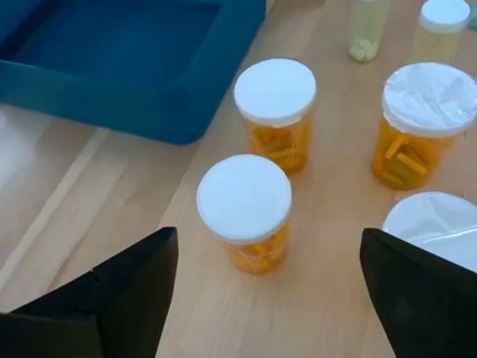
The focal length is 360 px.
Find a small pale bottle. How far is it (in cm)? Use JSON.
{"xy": [362, 50], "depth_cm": 28.5}
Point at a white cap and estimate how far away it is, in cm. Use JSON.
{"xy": [436, 221], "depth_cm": 14.5}
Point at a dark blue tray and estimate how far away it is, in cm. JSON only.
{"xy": [113, 56], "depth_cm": 34.3}
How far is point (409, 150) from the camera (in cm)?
19.5
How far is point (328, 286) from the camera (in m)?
0.207
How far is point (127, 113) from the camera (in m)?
0.251
